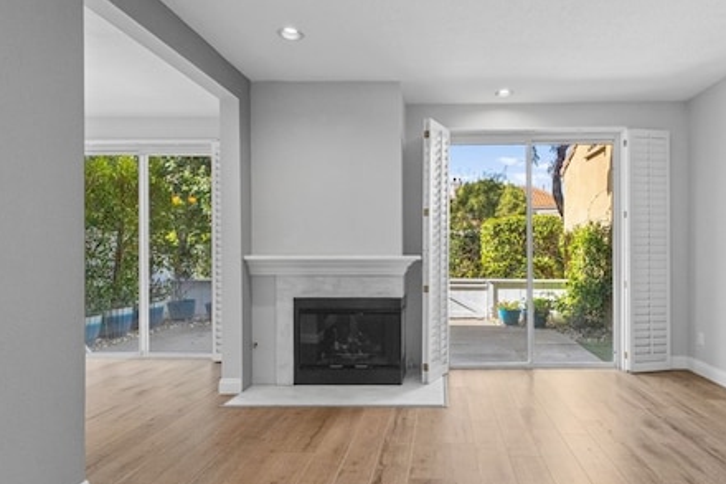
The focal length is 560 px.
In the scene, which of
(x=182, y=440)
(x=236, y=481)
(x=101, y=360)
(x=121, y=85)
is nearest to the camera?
(x=236, y=481)

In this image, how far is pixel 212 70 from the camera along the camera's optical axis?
4144 mm

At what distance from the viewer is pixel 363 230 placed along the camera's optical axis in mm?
4804

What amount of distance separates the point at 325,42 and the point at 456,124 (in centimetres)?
193

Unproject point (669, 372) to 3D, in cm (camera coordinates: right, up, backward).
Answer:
(288, -123, -496)

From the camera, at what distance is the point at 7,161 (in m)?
2.22

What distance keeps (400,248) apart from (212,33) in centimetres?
214

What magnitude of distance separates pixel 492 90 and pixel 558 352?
288 cm

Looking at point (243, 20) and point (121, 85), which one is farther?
point (121, 85)

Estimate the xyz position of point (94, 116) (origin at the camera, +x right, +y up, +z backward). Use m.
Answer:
(-2.83, 1.33, -6.40)

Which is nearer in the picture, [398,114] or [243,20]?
[243,20]

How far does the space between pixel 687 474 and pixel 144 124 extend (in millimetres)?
6015

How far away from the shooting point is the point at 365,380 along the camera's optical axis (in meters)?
4.79

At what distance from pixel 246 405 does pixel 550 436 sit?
2.23m

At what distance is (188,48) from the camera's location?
378 cm

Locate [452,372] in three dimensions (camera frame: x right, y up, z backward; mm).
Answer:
(866, -1243, -5255)

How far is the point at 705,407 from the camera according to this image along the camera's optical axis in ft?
12.5

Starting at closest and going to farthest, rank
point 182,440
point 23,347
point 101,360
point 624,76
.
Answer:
1. point 23,347
2. point 182,440
3. point 624,76
4. point 101,360

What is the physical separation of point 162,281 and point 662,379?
523 centimetres

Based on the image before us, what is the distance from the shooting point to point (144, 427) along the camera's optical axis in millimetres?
3883

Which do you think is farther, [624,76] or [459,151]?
[459,151]

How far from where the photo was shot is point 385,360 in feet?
15.8

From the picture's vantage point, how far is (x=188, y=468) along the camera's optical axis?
10.2 ft
